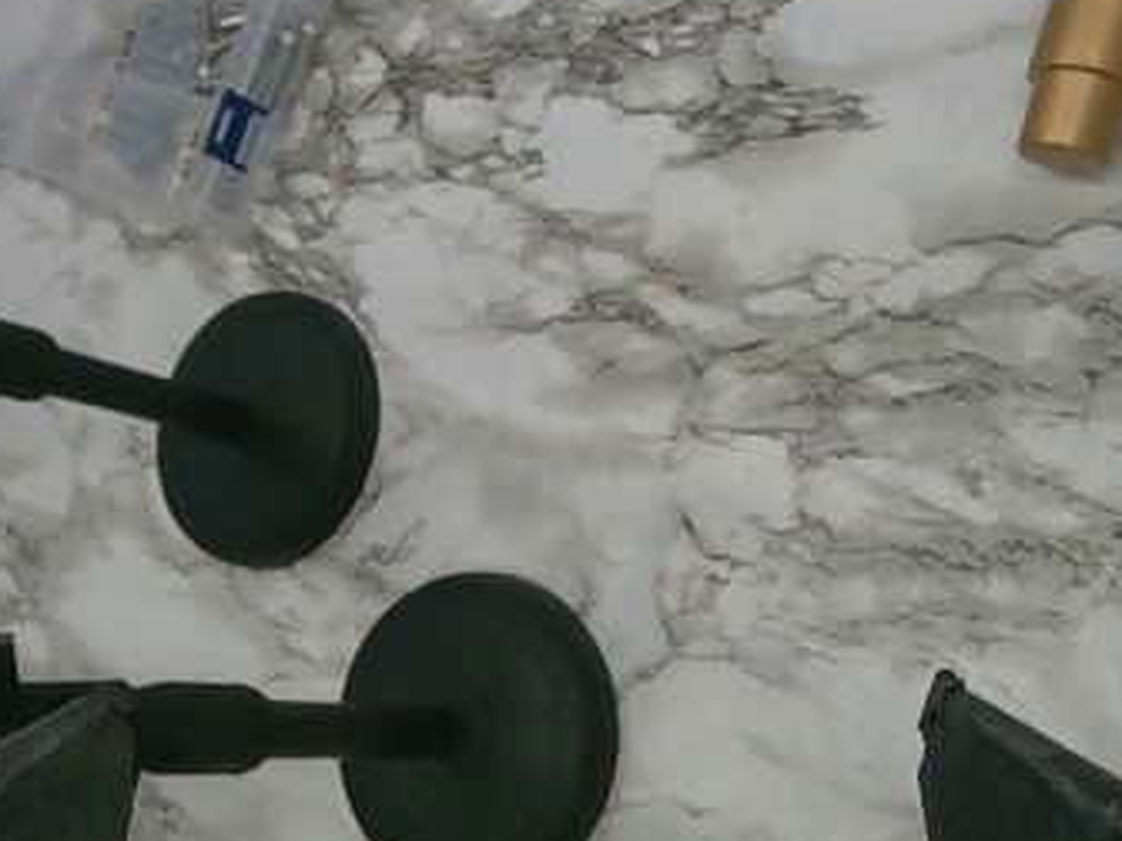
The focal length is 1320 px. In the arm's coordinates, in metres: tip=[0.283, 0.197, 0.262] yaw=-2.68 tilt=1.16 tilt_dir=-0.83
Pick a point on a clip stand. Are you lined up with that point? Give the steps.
Clip stand: at (269, 413)
Where the gripper would land if lowered straight down: (1050, 769)
Gap right in the image ≈ -0.274 m
Gap up in the image ≈ 0.142 m
Image right, in the arm's axes = (cos(yaw), sin(yaw)) = (cos(-2.68), sin(-2.68)) = (-0.895, -0.445)
Image up, in the arm's axes = (-sin(yaw), cos(yaw)) = (0.445, -0.895)
Move = gap right × image right + gap up × image up = -0.274 × (-0.895, -0.445) + 0.142 × (0.445, -0.895) = (0.308, -0.005) m
New position = tip + move = (0.283, 0.197) + (0.308, -0.005) = (0.591, 0.192) m
Distance to move = √(0.308² + (-0.005)²) = 0.308 m
Lined up (within 0.02 m)? 0.308 ≥ 0.02, so no
